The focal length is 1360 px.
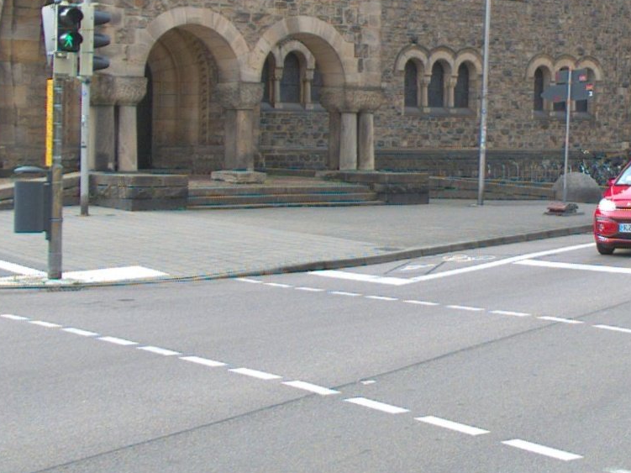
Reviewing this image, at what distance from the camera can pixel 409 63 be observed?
136 feet

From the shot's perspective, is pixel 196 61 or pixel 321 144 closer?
pixel 196 61

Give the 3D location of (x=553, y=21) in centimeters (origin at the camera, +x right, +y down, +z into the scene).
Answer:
(781, -675, 4400)

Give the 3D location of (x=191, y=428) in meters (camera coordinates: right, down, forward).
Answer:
(-0.66, 0.98, 7.47)

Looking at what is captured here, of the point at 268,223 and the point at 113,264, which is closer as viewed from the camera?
the point at 113,264

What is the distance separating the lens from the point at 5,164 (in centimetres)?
3235

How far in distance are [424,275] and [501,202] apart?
15969 millimetres

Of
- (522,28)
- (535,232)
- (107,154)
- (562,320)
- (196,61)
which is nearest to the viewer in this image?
(562,320)

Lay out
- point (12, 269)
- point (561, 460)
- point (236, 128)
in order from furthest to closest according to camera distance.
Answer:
point (236, 128), point (12, 269), point (561, 460)

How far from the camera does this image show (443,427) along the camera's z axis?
7.47 meters

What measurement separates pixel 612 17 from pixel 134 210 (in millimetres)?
24452

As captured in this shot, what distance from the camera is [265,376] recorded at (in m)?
9.18

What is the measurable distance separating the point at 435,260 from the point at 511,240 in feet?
12.5

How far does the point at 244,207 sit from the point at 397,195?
3868mm

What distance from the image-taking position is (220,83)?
3017cm

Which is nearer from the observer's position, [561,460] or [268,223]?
[561,460]

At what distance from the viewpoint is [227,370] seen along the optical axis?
9.53m

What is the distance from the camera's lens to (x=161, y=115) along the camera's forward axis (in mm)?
35318

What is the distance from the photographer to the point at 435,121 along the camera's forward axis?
41466mm

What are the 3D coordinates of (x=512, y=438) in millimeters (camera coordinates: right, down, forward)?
(1055, 1031, 7250)

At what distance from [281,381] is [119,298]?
6.19 m

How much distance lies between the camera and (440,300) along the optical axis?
1419 centimetres

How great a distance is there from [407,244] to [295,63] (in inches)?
753
